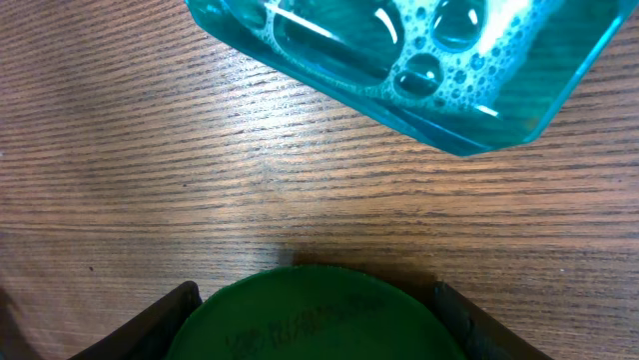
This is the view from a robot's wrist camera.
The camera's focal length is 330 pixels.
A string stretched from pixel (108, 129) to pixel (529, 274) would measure 15 centimetres.
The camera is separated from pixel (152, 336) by 7 centimetres.
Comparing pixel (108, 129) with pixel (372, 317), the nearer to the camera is pixel (372, 317).
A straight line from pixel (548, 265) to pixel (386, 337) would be 5 centimetres long.
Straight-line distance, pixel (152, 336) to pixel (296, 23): 7 centimetres.
